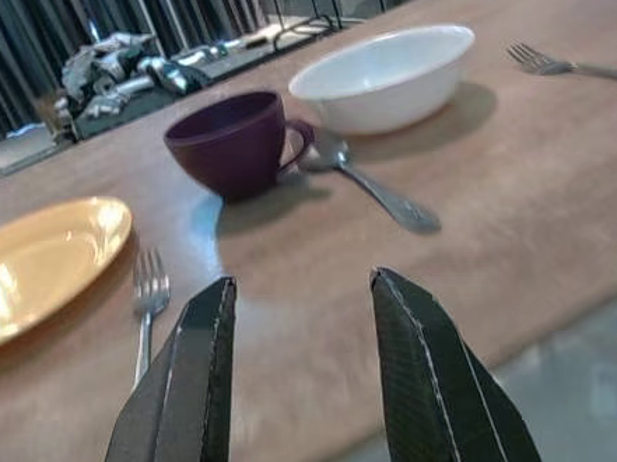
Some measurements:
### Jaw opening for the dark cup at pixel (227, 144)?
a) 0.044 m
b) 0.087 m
b)

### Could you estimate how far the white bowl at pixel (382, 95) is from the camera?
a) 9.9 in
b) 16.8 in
b)

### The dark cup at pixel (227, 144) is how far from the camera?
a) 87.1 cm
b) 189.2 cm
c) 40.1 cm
c)

